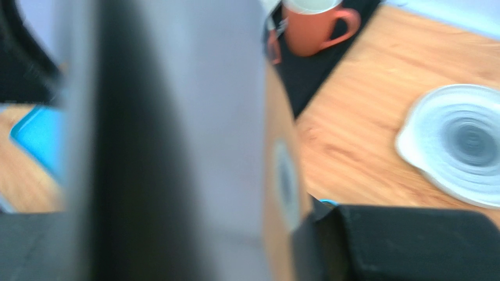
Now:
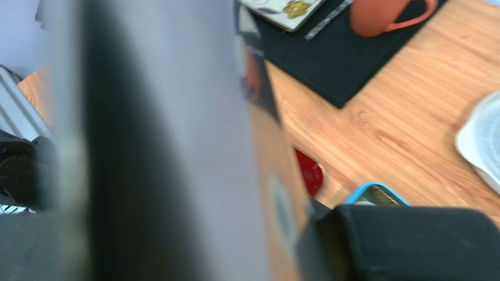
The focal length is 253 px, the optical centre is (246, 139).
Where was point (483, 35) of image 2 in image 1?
[408, 43]
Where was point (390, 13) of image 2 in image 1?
[321, 33]
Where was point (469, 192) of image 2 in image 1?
[418, 193]
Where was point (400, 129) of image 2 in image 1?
[347, 140]
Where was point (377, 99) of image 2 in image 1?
[322, 114]
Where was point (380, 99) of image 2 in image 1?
[325, 114]
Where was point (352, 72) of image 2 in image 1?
[294, 92]
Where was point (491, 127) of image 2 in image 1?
[427, 127]
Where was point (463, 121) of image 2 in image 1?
[402, 124]
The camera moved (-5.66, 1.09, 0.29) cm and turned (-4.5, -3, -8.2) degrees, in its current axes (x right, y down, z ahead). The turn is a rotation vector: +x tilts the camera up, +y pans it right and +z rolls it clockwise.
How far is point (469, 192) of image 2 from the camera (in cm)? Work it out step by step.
In image 1: (418, 193)
Lens distortion: small
Without the rotation = (418, 193) rotated by (4.5, 3, 8.2) degrees = (426, 199)
Shift in x = 426 - 469 = -43 px
Pixels from centre = 426 - 246 = 180 px
Depth = (focal length * move right - pixels from centre * move ahead) / shift = (253 * (-5.66) - 180 * 0.29) / (-43) = (-1431.98 - 52.2) / (-43) = -1484.18 / (-43) = 34.5 cm
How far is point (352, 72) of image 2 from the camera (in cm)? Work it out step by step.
In image 1: (294, 92)
Lens distortion: small
Without the rotation = (294, 92) rotated by (4.5, 3, 8.2) degrees = (317, 79)
Shift in x = 317 - 352 = -35 px
Pixels from centre = 317 - 246 = 71 px
Depth = (focal length * move right - pixels from centre * move ahead) / shift = (253 * (-5.66) - 71 * 0.29) / (-35) = (-1431.98 - 20.59) / (-35) = -1452.57 / (-35) = 41.5 cm
